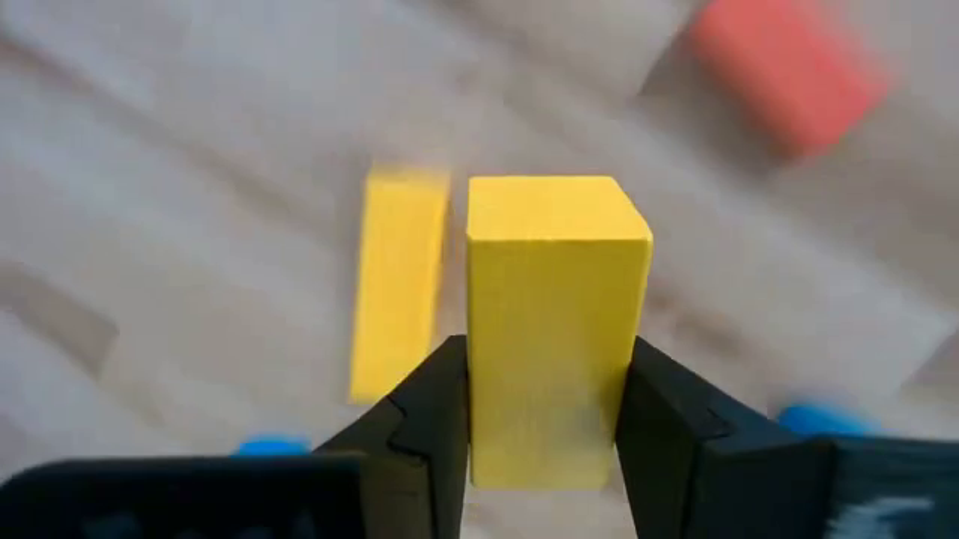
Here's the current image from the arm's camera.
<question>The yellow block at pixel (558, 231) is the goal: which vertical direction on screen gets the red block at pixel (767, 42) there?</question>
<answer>Down</answer>
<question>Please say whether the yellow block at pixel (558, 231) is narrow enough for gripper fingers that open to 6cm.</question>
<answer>Yes</answer>
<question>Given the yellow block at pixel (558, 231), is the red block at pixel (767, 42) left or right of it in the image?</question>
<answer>Right</answer>
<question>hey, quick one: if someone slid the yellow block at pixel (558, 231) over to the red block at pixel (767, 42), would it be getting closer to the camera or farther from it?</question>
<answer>Farther</answer>
